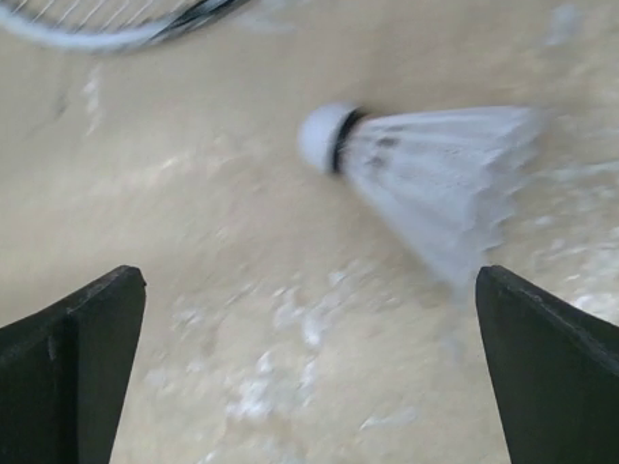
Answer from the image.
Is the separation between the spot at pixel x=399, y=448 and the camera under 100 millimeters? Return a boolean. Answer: false
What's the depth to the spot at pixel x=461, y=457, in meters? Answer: 0.240 meters
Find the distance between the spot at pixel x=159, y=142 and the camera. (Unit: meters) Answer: 0.249 meters
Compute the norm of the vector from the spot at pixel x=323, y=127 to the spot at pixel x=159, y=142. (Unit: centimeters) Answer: 7.8 centimeters
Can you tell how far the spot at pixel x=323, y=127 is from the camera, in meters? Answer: 0.211 meters
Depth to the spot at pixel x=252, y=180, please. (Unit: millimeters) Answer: 242 millimeters
